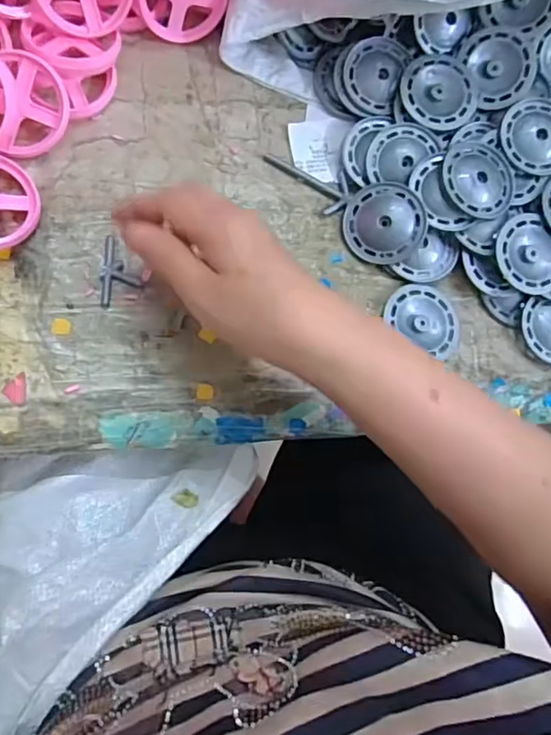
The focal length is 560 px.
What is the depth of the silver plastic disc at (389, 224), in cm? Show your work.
Endpoints: (341, 224), (427, 224)
True size ~ 6.2 cm
Size in the image = 427 - 341 = 86 px
Distance from the camera = focal length * true size / size in the image = 560 * 6.2 / 86 = 40.4 cm
